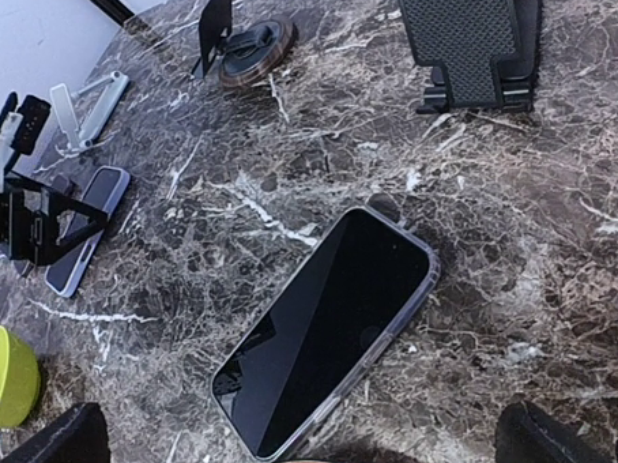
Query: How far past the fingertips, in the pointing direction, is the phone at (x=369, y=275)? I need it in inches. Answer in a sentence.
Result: To be level with the phone at (x=369, y=275), the gripper must still advance 5.5 in.
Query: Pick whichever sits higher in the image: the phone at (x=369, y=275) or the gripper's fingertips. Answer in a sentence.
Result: In the image, the phone at (x=369, y=275) appears higher than the gripper's fingertips.
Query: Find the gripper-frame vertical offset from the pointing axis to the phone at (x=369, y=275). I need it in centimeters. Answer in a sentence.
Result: The up/down offset of the phone at (x=369, y=275) from the tool axis, in gripper coordinates, is 5.5 cm down.
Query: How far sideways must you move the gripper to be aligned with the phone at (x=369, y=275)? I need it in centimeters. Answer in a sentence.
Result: Centering the tool tip on the phone at (x=369, y=275) calls for a sideways translation of 3.6 cm to the right.
